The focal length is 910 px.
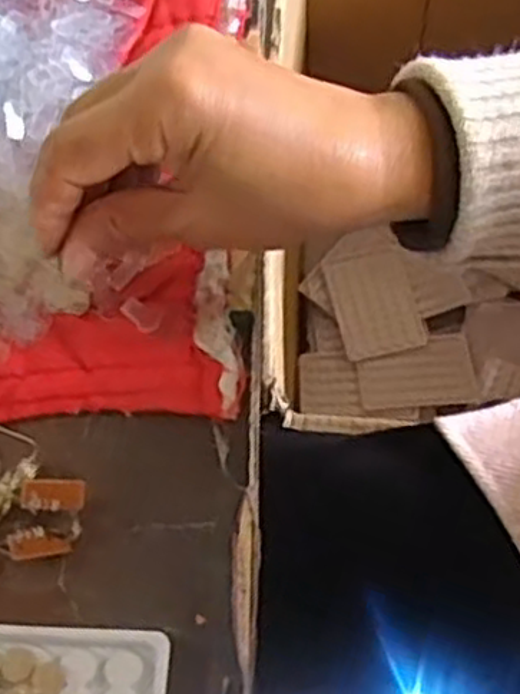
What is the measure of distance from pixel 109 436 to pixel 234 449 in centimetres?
4.9

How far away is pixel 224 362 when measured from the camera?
1.185ft

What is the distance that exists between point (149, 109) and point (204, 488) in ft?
0.47

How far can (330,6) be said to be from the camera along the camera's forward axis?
87.8 centimetres

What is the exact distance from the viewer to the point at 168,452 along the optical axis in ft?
1.16

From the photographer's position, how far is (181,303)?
37.2cm

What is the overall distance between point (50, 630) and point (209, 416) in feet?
0.32

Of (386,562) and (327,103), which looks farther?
(386,562)

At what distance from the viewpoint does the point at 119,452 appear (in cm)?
35.4

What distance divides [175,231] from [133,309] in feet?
0.21

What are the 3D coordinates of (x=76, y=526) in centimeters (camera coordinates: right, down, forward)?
(-6.8, 6.6, 33.7)

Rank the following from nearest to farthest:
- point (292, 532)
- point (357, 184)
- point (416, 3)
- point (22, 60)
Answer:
point (357, 184) → point (22, 60) → point (292, 532) → point (416, 3)

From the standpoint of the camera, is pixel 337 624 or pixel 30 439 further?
pixel 337 624

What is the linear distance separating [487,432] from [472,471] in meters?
0.03

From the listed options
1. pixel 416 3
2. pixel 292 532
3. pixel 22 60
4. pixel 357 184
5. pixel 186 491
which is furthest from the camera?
pixel 416 3

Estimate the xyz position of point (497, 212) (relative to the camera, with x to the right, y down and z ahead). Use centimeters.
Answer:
(8.3, -4.6, 31.7)

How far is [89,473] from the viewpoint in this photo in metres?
0.35

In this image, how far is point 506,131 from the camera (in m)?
0.31

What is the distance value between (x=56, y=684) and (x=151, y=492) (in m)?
0.07

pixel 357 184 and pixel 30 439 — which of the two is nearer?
pixel 357 184

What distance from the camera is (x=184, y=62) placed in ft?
0.94

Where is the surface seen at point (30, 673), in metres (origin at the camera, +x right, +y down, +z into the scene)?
(-0.079, 0.112, 0.314)

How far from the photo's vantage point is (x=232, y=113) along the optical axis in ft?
0.95
